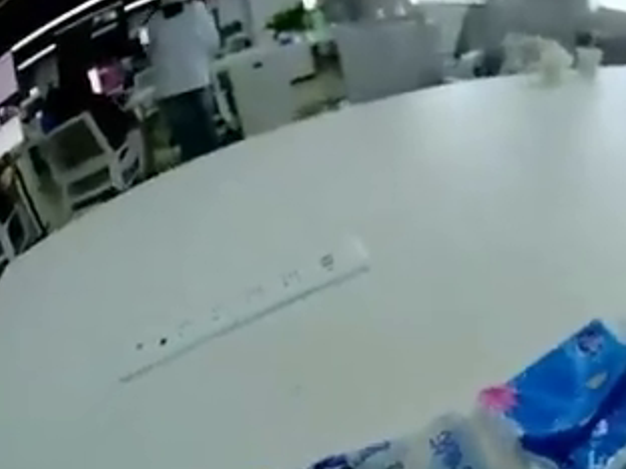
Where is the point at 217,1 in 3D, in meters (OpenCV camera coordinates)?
(-1.484, -2.954, 4.857)

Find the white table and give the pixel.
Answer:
[490,205]

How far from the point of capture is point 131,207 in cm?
80.5

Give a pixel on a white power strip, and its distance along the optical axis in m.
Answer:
(243, 305), 0.437 m

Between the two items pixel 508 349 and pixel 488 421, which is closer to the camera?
pixel 488 421

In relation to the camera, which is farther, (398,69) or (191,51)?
(191,51)

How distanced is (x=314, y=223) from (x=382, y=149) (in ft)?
0.759

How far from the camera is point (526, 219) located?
43.3cm

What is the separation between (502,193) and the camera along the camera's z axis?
19.40 inches

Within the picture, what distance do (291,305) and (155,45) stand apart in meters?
2.424

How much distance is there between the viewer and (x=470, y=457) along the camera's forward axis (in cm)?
21.1

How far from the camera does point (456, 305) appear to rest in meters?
0.351

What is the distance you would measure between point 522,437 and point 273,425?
18.4 cm

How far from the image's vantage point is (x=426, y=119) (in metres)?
0.796

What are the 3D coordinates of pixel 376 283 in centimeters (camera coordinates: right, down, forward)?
(6.1, 4.7, 40.6)

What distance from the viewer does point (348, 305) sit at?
1.284ft

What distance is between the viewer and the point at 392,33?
1859 mm

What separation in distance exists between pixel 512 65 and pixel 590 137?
4.171 ft

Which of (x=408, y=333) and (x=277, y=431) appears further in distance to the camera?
(x=408, y=333)

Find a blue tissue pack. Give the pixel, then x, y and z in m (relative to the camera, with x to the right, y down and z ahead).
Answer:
(582, 413), at (0.160, 0.110, 0.205)
